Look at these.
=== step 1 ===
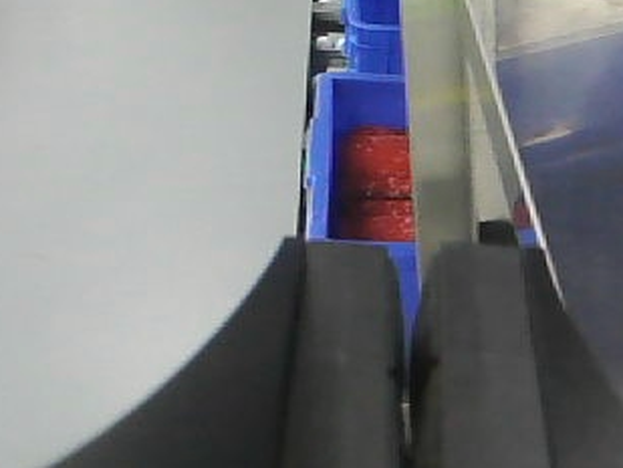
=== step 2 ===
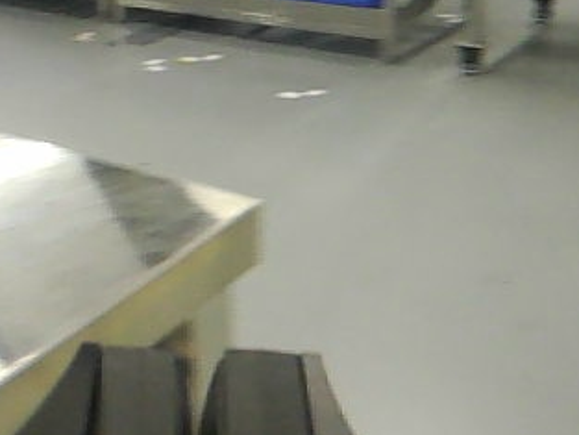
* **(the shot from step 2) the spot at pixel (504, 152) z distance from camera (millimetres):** 2407
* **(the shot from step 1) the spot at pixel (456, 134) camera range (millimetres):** 686
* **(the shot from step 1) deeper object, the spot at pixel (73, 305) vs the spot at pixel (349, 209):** spot at pixel (73, 305)
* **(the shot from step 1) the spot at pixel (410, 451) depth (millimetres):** 93
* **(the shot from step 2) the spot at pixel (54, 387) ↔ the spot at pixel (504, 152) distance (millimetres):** 2373
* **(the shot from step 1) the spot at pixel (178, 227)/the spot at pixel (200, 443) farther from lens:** spot at pixel (178, 227)
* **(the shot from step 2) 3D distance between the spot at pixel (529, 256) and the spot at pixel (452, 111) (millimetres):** 835
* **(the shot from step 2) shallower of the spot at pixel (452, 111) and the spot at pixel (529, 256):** spot at pixel (529, 256)
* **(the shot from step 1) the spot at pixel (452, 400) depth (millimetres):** 95
